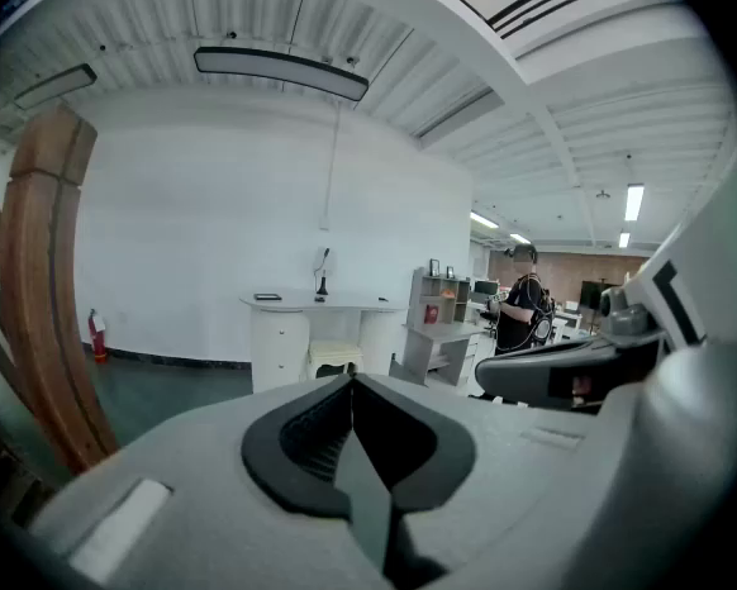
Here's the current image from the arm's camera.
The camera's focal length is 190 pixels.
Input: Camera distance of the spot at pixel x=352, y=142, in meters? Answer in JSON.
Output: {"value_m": 1.52}
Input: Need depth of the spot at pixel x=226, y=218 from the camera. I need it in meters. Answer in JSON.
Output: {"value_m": 1.19}
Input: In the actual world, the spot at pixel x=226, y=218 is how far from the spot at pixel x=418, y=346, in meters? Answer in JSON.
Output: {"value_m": 2.15}
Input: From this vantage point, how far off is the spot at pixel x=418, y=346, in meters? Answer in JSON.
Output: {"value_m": 1.99}
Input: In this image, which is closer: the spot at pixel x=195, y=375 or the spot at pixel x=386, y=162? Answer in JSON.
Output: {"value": "spot at pixel x=195, y=375"}
